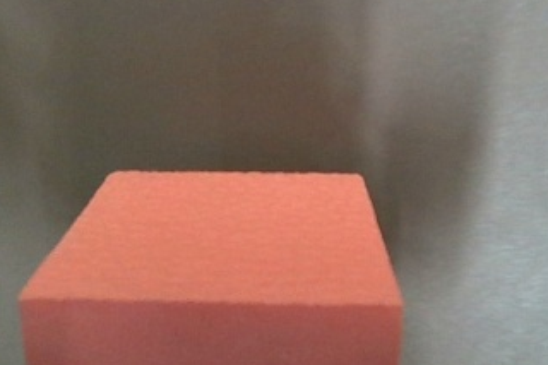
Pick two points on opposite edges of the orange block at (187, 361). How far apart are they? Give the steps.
Actual span: about 5.6 cm
Edges: (28, 361), (398, 361)
Span in the image = 398 - 28 = 370 px
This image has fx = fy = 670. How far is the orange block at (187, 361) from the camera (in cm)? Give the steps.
Distance from the camera = focal length * actual span / span in the image = 670 * 5.6 / 370 = 10.1 cm
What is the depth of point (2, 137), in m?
0.18
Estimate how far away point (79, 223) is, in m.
0.12
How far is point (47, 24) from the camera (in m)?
0.17
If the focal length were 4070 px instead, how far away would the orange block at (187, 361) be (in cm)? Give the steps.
Distance from the camera = focal length * actual span / span in the image = 4070 * 5.6 / 370 = 61.6 cm
